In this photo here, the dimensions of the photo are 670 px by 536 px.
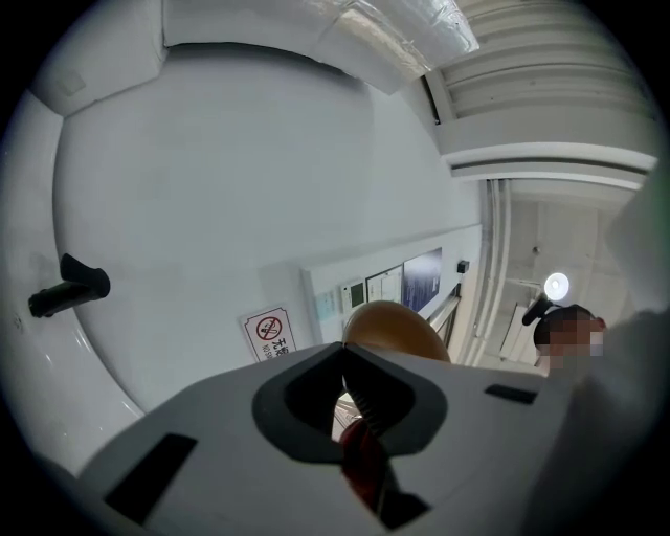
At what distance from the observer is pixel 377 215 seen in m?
0.541

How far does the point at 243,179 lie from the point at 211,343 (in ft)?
1.212

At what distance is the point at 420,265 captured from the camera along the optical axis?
707 mm

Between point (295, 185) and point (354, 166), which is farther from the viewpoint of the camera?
point (354, 166)

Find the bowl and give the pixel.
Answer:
(395, 328)

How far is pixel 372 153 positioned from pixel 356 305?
0.522m

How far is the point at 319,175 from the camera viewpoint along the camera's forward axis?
386 millimetres

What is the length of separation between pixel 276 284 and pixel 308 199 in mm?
226

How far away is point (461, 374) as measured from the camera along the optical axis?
0.171 feet

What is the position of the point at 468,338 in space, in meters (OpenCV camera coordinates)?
(2.920, 1.614, 2.803)

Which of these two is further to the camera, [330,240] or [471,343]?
[471,343]

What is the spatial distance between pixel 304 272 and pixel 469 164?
1.457 m

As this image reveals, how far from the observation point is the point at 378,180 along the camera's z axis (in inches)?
20.55

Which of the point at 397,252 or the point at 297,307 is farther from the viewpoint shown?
the point at 397,252

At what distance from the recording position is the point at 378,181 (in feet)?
1.716

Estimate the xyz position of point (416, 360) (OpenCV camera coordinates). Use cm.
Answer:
(4.3, 5.2, 7.5)

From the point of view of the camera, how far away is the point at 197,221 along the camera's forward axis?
24.1 cm

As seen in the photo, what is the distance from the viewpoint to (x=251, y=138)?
266mm
